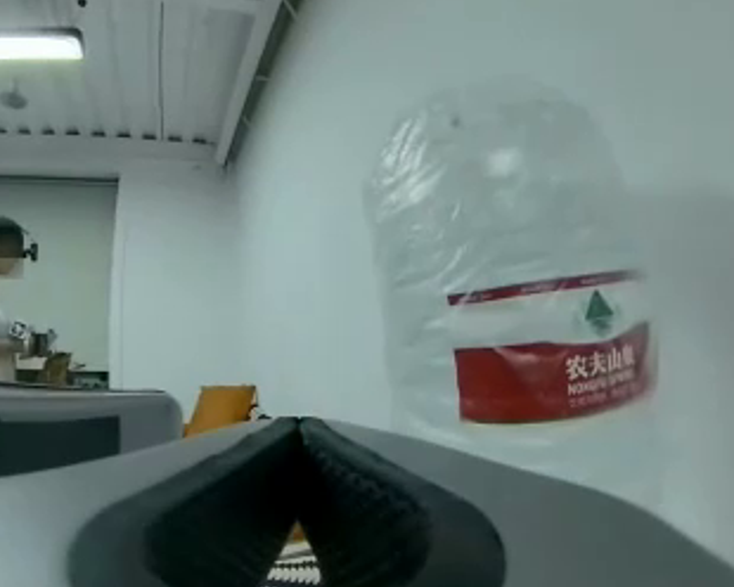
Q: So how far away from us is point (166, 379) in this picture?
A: About 2595 millimetres.
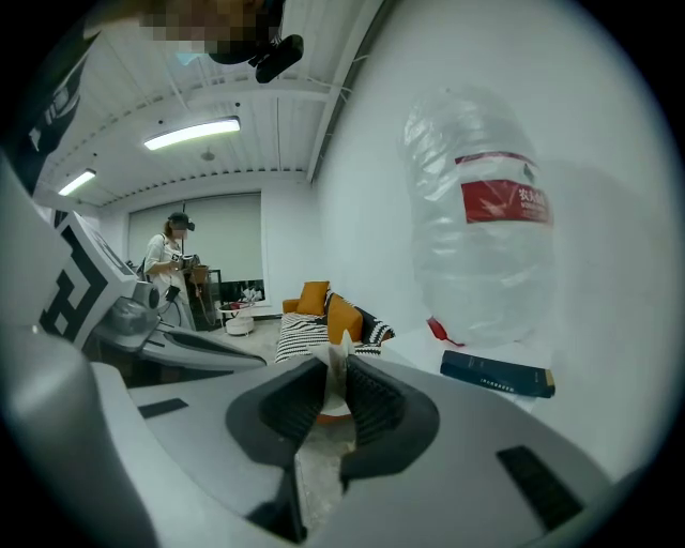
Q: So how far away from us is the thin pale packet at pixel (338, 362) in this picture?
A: About 101 millimetres.
